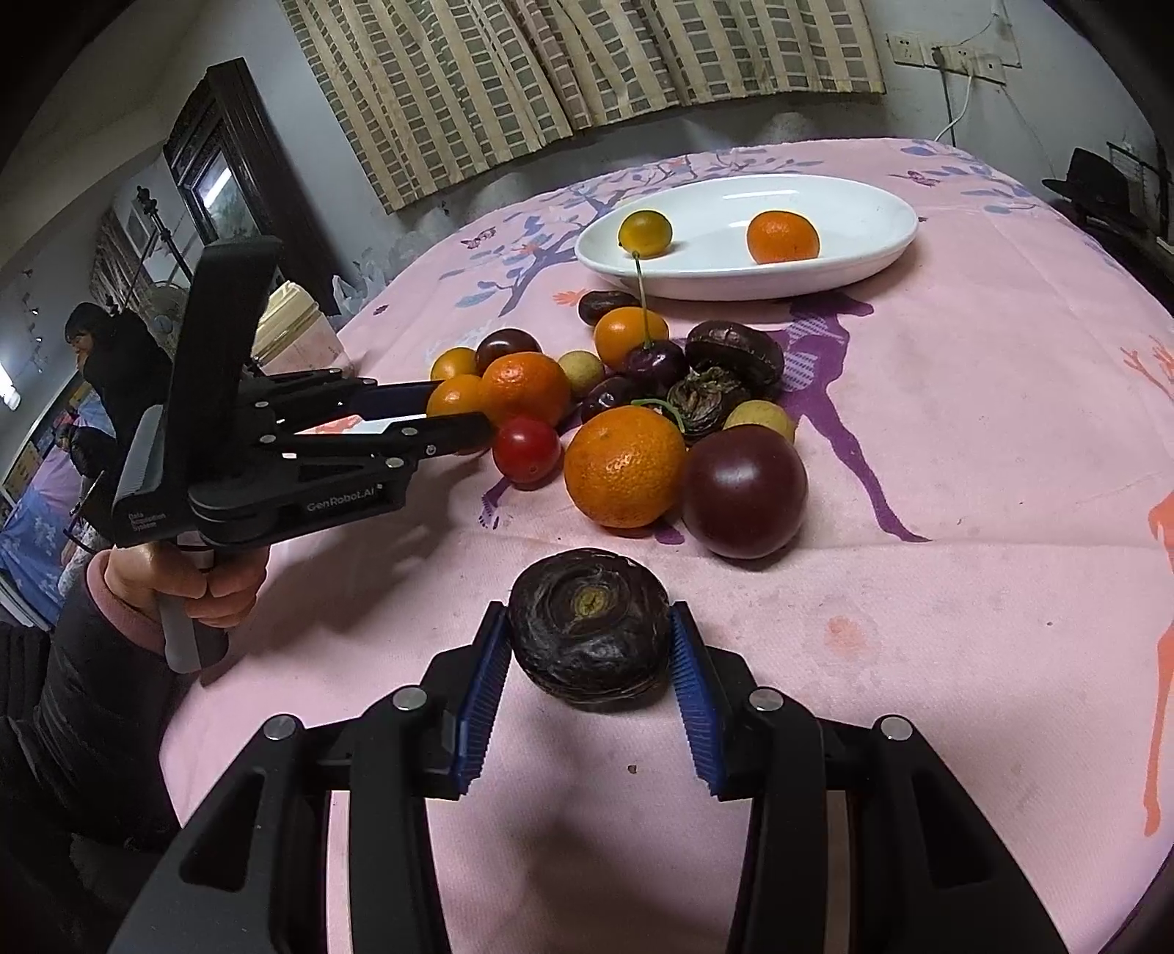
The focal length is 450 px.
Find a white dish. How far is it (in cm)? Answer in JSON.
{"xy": [866, 227], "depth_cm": 25.0}
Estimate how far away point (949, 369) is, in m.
0.151
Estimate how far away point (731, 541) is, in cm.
12.3
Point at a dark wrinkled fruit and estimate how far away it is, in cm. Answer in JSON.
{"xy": [588, 614], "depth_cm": 10.9}
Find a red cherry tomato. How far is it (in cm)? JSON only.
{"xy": [527, 448], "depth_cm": 18.5}
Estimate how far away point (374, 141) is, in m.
0.934
